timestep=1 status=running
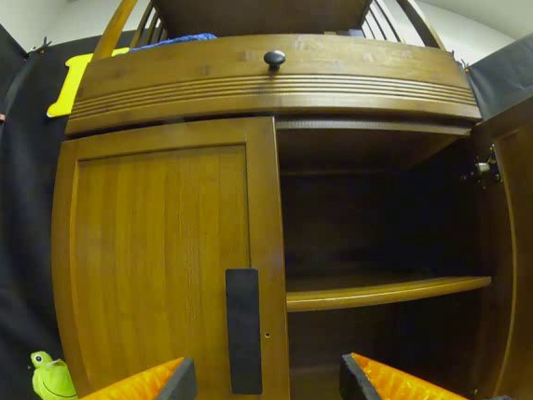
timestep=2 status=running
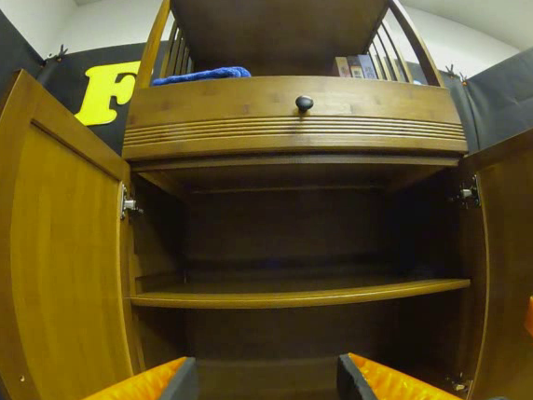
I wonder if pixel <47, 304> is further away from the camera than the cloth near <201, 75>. no
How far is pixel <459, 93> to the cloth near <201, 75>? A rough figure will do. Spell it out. one hundred twenty-two centimetres
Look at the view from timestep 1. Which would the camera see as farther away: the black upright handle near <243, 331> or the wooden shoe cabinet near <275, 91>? the wooden shoe cabinet
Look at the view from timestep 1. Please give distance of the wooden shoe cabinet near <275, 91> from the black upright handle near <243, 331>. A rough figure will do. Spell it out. thirty centimetres
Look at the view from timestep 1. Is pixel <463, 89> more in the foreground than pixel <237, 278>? no
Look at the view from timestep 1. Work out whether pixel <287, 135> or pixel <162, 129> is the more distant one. pixel <287, 135>
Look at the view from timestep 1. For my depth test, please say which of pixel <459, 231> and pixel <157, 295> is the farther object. pixel <459, 231>
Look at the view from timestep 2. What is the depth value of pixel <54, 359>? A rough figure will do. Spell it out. seventeen centimetres
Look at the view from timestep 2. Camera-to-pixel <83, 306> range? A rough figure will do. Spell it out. twenty-five centimetres
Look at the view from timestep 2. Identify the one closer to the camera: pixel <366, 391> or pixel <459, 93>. pixel <366, 391>
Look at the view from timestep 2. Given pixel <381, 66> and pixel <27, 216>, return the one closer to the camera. pixel <27, 216>
